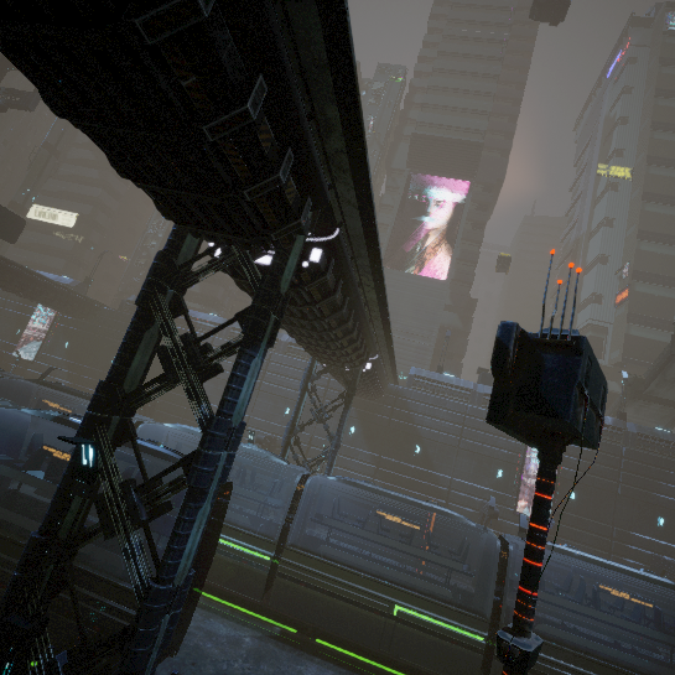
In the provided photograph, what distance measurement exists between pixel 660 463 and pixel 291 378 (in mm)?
30197

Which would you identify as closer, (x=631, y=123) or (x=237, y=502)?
(x=237, y=502)

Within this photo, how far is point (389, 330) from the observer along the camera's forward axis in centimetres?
1863

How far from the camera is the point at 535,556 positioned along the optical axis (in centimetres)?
584

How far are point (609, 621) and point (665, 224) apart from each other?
56233 mm

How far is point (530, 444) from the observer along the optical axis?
22.9ft

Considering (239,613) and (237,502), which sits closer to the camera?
(239,613)

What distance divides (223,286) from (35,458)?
41.9m

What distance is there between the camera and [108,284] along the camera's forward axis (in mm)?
66633

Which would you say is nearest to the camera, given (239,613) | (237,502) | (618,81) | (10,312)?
(239,613)

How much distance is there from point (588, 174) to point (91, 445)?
8337 centimetres

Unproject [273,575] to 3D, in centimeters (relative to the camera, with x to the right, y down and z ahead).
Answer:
(-259, 977, 1659)

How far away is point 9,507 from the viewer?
1295cm

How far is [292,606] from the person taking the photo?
1550 cm

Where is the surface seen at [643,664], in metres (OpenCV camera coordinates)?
(10.44, 11.12, 13.13)

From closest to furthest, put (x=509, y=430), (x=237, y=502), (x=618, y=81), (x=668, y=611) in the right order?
(x=509, y=430), (x=237, y=502), (x=668, y=611), (x=618, y=81)

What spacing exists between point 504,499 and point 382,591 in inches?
765

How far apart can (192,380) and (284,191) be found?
4.17 metres

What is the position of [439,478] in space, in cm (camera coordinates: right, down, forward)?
(825, 1133, 3163)

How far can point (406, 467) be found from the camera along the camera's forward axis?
32278 mm

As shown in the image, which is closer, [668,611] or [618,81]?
[668,611]

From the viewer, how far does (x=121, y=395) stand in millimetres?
8412

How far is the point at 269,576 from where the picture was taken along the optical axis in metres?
16.1
